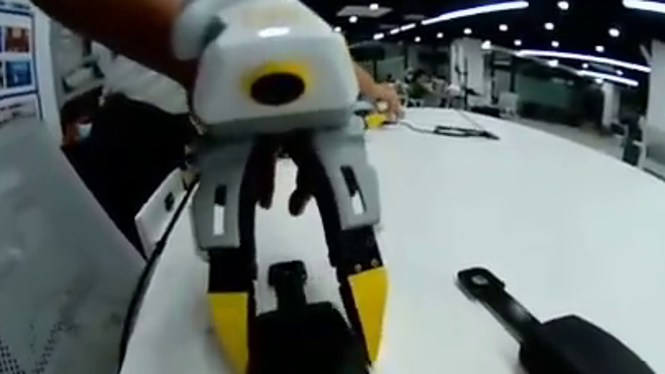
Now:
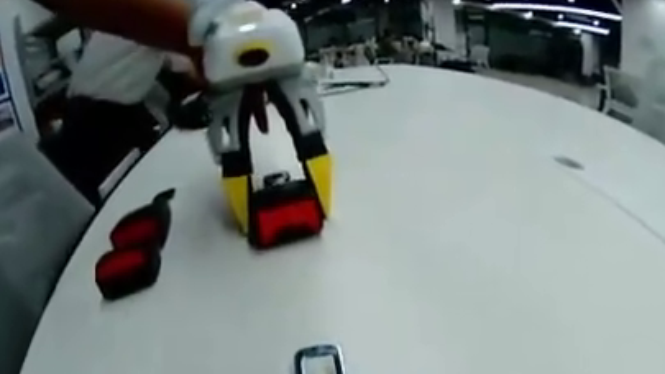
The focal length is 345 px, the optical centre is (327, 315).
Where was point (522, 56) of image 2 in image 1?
[546, 104]
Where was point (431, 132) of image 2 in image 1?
[591, 220]
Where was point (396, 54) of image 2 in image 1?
[426, 96]
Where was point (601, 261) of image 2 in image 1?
out of view
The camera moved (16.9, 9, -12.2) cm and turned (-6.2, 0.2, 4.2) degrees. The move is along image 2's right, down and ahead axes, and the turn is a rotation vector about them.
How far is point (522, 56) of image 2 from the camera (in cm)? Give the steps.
Same point in image 1: (546, 104)
Lens distortion: too large to triangulate
Depth ≈ 364.6 cm
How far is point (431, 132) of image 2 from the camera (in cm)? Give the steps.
Same point in image 1: (591, 220)
Lens distortion: too large to triangulate
Depth ≈ 43.4 cm
